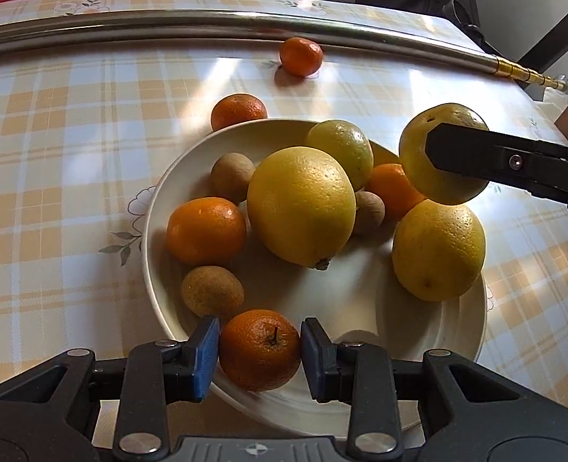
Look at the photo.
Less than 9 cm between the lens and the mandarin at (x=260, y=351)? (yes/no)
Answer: no
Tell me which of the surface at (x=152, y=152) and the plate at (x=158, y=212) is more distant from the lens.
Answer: surface at (x=152, y=152)
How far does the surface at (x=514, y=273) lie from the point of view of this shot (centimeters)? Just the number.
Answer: 27.4
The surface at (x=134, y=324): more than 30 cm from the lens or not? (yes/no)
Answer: no
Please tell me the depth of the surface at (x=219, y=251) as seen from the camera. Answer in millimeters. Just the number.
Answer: 185
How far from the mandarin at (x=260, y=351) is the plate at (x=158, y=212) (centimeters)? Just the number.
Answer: 9.6
